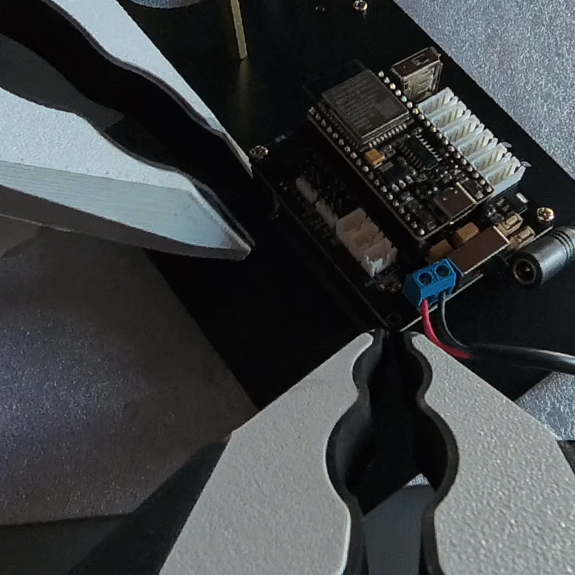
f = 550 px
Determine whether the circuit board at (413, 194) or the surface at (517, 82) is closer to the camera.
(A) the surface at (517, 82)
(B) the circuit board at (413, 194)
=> (B)
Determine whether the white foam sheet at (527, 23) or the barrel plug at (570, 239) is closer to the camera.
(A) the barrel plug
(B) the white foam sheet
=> (A)
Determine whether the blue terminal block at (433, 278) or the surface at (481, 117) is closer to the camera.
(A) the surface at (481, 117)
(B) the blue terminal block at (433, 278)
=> (B)
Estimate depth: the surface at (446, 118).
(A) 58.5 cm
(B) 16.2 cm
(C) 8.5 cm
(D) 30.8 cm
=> (B)
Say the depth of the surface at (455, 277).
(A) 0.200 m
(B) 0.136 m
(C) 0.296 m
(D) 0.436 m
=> (B)
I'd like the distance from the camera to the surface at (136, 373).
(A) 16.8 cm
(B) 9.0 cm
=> (A)
